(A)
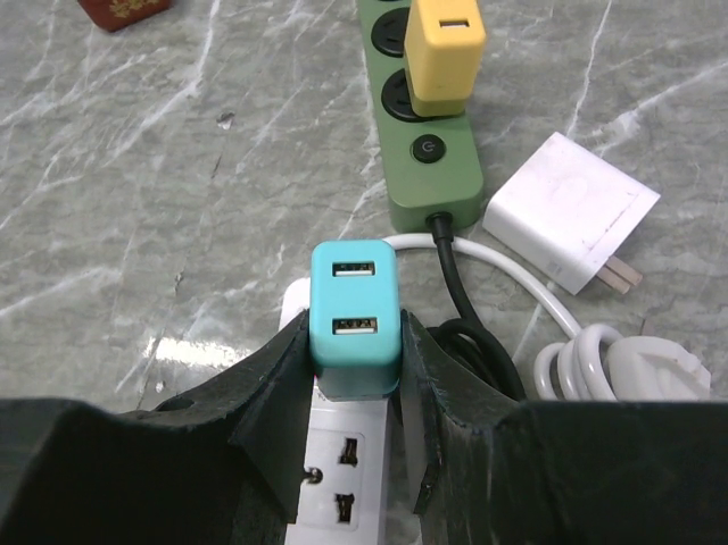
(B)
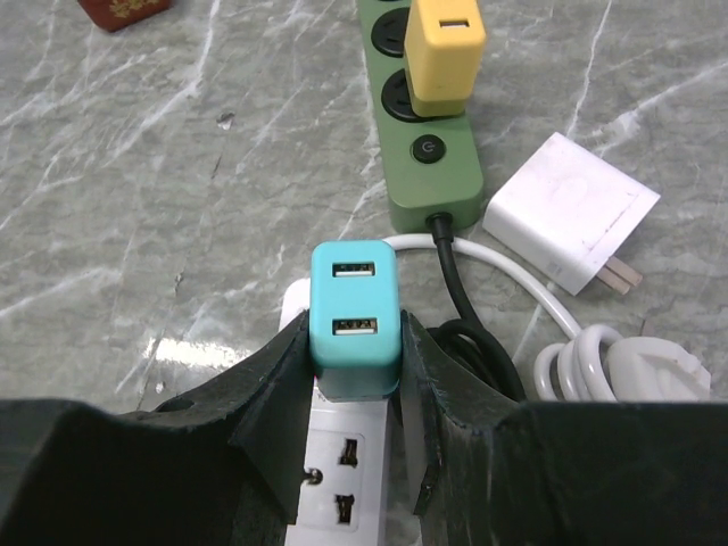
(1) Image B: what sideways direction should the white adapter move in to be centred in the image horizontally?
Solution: left
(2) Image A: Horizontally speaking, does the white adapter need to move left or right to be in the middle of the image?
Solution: left
